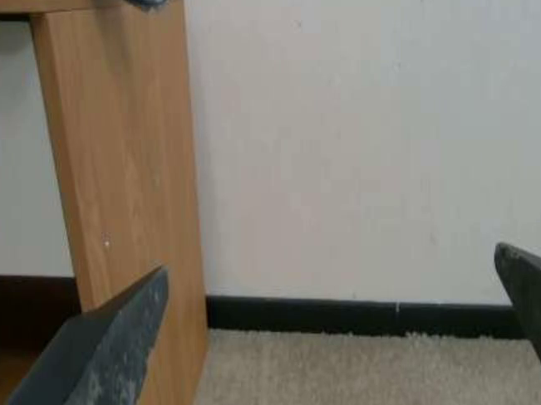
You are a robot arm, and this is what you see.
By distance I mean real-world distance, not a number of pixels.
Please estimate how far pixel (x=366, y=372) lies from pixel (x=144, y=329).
648 millimeters

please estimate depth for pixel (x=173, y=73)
541 millimeters

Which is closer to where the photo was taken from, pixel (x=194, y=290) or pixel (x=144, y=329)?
Pixel (x=144, y=329)

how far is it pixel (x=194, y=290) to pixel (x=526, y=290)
581 millimeters

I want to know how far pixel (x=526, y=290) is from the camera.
105 millimeters

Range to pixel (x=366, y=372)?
693 millimeters

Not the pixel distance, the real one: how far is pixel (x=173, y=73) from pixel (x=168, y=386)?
305 millimeters

